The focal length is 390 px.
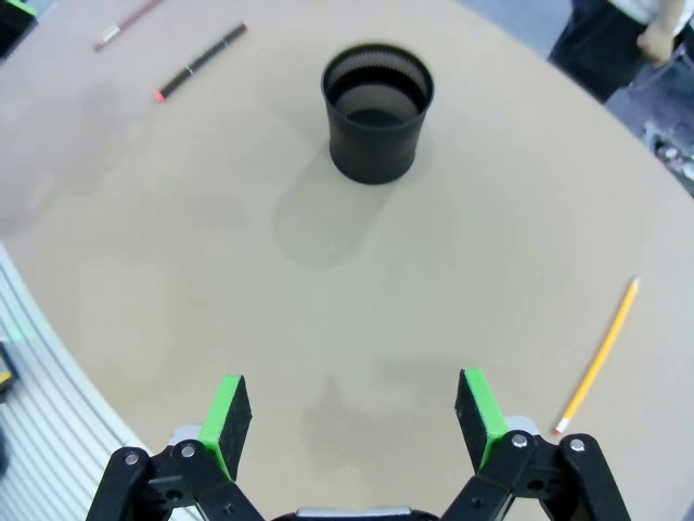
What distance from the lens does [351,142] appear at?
290 mm

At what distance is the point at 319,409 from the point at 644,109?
80.36 inches

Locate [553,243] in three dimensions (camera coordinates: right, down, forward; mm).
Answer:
(199, -25, 342)

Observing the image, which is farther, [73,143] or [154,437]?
[73,143]

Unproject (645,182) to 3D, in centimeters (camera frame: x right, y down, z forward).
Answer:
(34.5, -10.0, 35.3)

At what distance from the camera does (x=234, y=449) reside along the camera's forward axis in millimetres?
114

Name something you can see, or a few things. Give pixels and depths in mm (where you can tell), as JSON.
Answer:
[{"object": "orange pen", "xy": [599, 353], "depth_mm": 318}, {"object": "black mesh pen holder", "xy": [376, 112]}, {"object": "brownish-pink pen", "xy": [127, 21], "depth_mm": 406}]

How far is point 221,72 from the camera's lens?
15.17 inches

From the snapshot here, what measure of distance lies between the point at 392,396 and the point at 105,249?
31.4 cm

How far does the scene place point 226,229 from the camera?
1.151 feet

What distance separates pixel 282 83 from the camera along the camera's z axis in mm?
380

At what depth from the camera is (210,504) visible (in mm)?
78

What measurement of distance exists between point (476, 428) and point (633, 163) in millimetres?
420

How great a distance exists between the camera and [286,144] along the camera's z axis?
36.5cm

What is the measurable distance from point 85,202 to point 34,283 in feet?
0.37

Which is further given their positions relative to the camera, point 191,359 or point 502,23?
point 502,23

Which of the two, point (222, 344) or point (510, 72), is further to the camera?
point (510, 72)

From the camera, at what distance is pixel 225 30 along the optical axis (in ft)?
1.31
